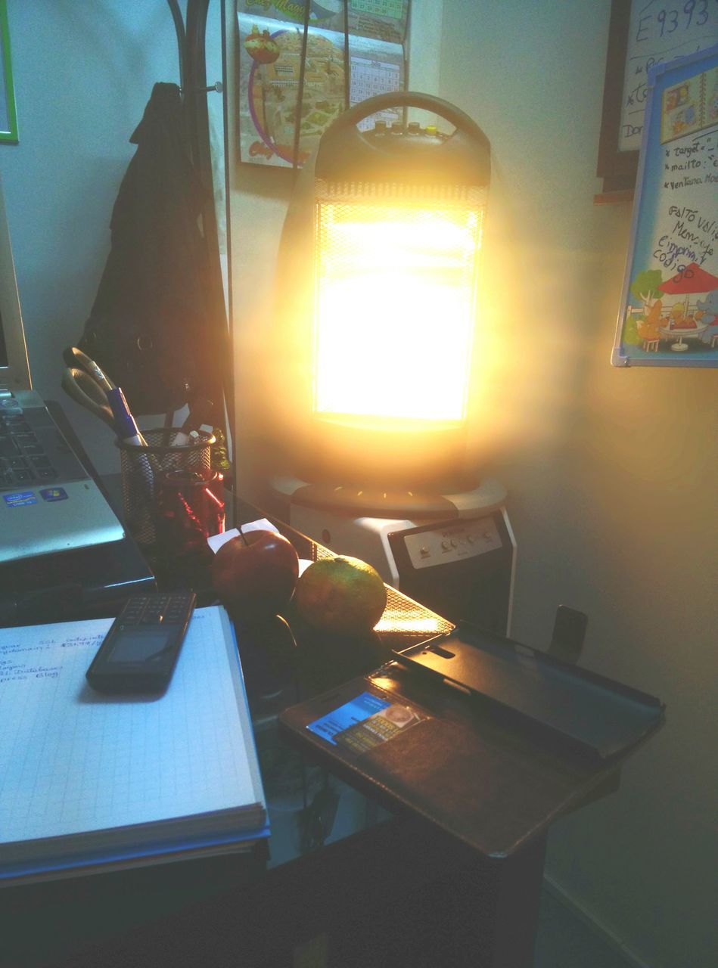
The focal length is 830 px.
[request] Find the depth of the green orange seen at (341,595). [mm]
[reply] Roughly 599 mm from the viewpoint.
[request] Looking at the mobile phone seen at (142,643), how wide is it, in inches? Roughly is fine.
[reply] Maybe 2 in.
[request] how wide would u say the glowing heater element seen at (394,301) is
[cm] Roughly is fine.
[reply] Best guess: 19 cm.
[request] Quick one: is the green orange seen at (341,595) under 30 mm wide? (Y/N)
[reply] N
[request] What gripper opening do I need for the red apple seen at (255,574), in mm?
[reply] About 70 mm.
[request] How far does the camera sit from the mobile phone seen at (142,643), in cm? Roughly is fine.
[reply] The mobile phone seen at (142,643) sits about 53 cm away.
